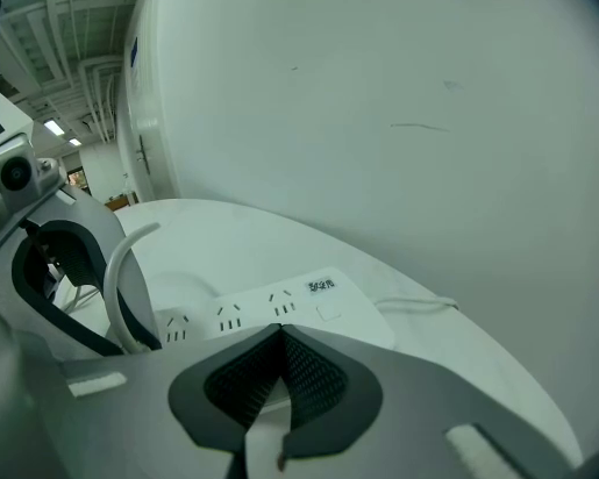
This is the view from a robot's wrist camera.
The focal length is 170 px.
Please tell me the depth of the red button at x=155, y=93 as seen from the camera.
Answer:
This photo doesn't show any red button.
Check whether the camera can see a power strip.
Answer:
yes
How far does the point at x=423, y=304 lie from the point of view of this shot?
Answer:
roughly 6.2 in
How far off is the point at x=396, y=172 from whoever took this picture?
Answer:
roughly 7.4 in
